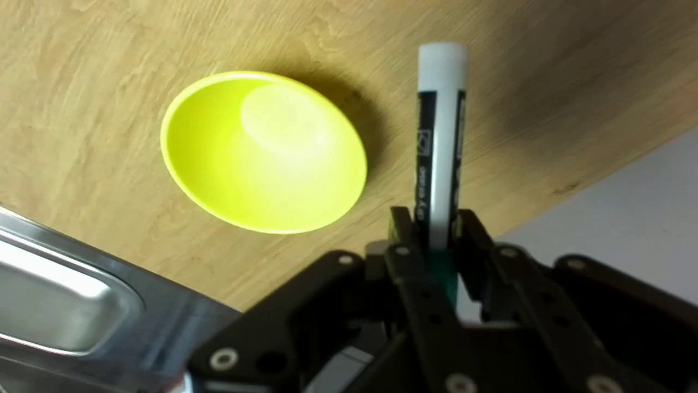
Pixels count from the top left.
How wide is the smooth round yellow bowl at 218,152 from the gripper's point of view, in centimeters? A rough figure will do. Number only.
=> 17
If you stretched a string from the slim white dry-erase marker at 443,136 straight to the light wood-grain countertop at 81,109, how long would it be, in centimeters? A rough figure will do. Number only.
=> 40
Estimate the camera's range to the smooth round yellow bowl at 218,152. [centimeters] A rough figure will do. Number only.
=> 37
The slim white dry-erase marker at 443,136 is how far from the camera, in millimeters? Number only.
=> 140
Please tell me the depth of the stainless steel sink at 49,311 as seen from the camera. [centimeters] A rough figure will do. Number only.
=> 67
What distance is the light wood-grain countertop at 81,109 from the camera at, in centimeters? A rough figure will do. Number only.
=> 39
